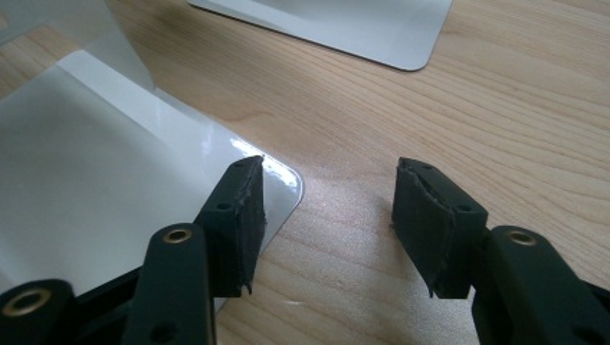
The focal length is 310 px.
Estimate depth: point (164, 137). Report lengths in centimeters.
12.8
Point (511, 85) vs point (29, 270), which is nearer the lens?
point (29, 270)
Tell me the distance from the camera to point (266, 220). Report lengths in centimeters.
10.9
Please compare point (216, 253) and point (501, 217) and say which is nearer to the camera.
point (216, 253)
